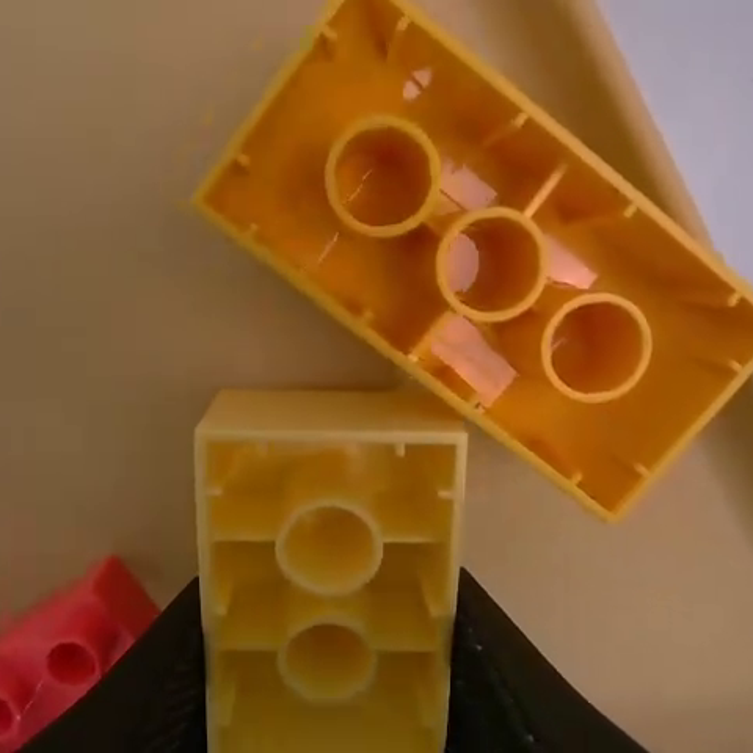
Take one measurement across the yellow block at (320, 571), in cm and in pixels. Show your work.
Actual size ~ 3.1 cm
Endpoints: (200, 571), (457, 571)
Apparent size = 457 - 200 = 257 px
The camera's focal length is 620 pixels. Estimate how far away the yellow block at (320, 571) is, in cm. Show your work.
Depth = focal length * actual size / apparent size = 620 * 3.1 / 257 = 7.5 cm
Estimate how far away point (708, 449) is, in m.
0.097
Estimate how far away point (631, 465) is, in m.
0.074
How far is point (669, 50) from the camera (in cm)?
8.8
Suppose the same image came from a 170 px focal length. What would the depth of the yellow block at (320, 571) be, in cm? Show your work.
Depth = focal length * actual size / apparent size = 170 * 3.1 / 257 = 2.1 cm
